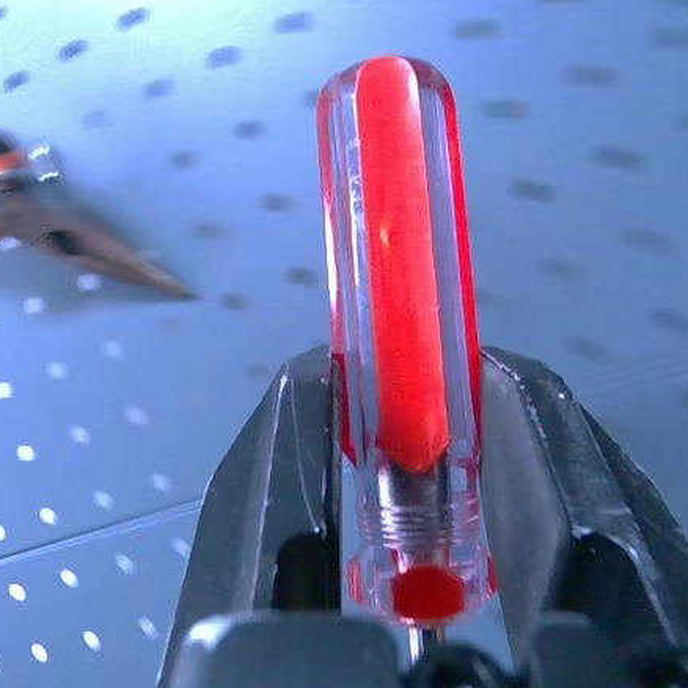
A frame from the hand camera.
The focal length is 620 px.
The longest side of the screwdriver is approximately 9.0 cm.
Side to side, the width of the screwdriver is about 2.2 cm.
